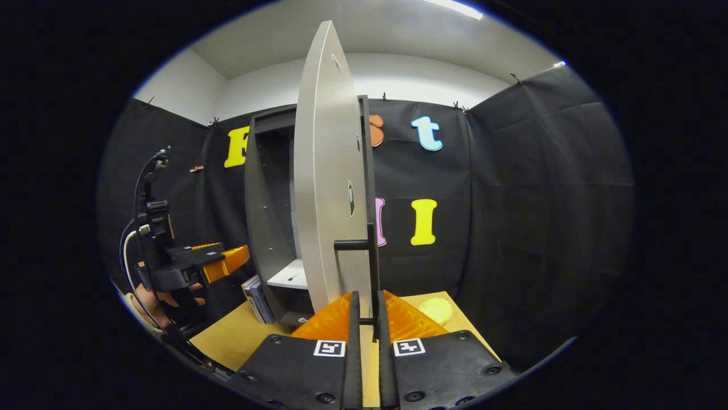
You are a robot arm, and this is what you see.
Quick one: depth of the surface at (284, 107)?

37.7 cm.

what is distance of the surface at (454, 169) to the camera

85.1 cm.

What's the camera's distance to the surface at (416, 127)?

83.6 cm.

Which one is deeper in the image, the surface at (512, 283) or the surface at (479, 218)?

The surface at (479, 218).

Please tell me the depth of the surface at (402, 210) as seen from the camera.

86.4 cm.

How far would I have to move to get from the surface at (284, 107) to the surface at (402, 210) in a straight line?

69.5 cm.

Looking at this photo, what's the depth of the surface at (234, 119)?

80.2 cm.

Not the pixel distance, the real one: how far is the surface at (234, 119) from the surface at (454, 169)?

135.1 cm.

